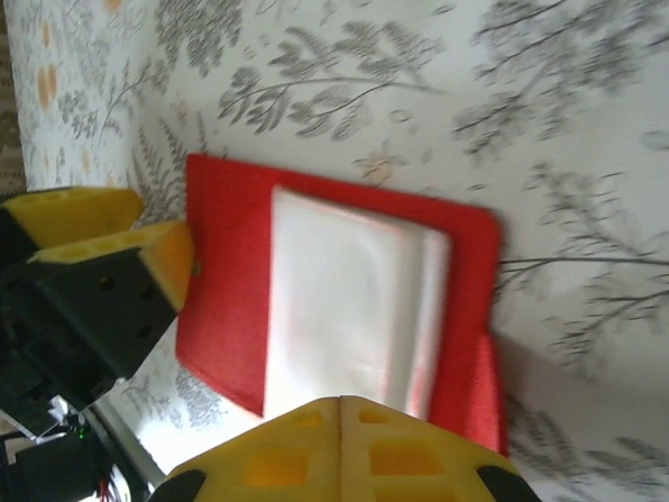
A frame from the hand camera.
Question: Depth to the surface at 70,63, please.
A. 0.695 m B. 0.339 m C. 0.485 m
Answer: B. 0.339 m

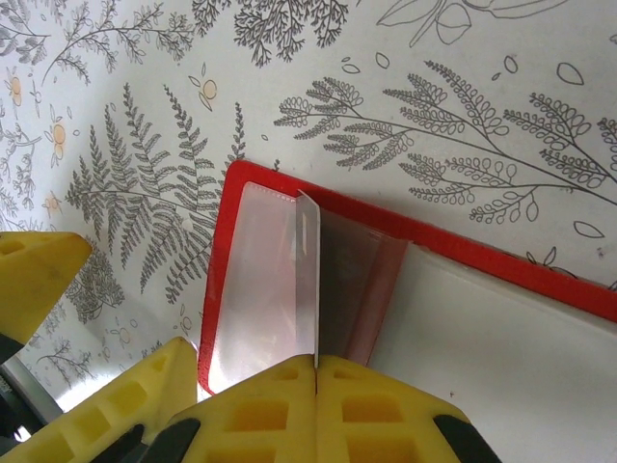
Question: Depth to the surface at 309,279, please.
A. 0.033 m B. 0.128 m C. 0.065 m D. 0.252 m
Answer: B. 0.128 m

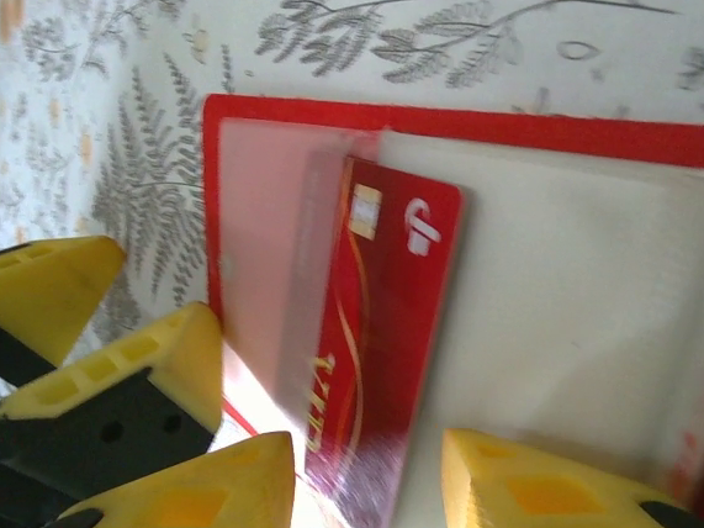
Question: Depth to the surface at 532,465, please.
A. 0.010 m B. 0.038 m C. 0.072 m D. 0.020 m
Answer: C. 0.072 m

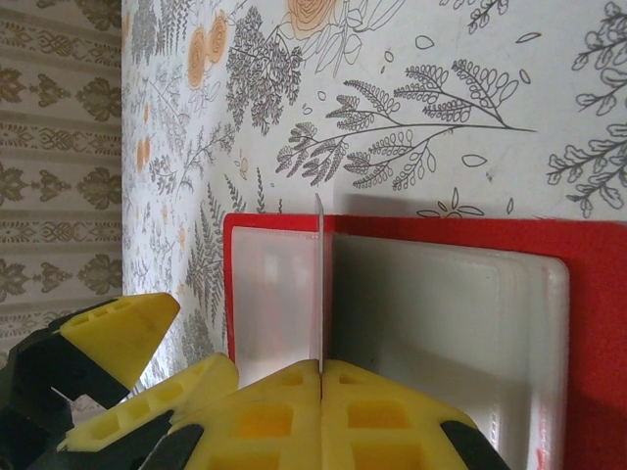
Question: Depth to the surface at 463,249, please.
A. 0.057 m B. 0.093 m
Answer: B. 0.093 m

